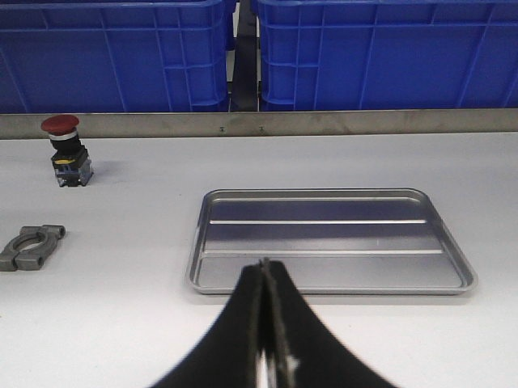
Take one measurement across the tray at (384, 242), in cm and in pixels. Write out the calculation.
Physical size ≈ 23.2 cm
Opposite edges: (195, 241), (454, 241)
Size in the image = 454 - 195 = 259 px
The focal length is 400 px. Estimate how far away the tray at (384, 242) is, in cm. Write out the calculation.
Depth = focal length * physical size / size in the image = 400 * 23.2 / 259 = 35.8 cm
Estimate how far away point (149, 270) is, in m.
0.344
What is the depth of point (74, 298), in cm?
32.0
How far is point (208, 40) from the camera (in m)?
0.479
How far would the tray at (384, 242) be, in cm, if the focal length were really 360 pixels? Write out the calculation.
Depth = focal length * physical size / size in the image = 360 * 23.2 / 259 = 32.2 cm
